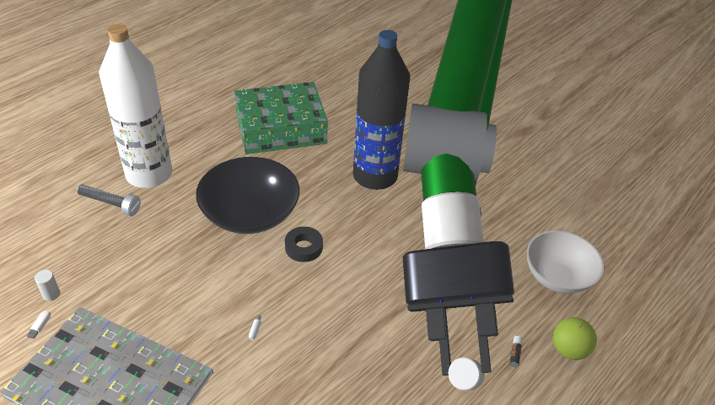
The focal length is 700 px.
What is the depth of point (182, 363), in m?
1.040
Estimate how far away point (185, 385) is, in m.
1.015
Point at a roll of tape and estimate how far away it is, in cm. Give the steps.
Position in the image: (303, 251)
Endpoints: (285, 244), (322, 244)
Span in the image = 322 - 285 = 37 px
Physical span ~ 6.4 cm
Distance = focal length * physical span / span in the image = 700 * 6.4 / 37 = 121.1 cm
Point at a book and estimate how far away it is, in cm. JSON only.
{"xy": [105, 369], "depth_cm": 102.7}
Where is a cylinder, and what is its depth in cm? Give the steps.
Position in the image: (465, 374)
Endpoints: (448, 374), (484, 374)
Span in the image = 484 - 448 = 36 px
Physical span ~ 3.7 cm
Distance = focal length * physical span / span in the image = 700 * 3.7 / 36 = 71.9 cm
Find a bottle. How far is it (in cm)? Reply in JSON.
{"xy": [380, 115], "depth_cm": 121.1}
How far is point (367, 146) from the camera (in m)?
1.269
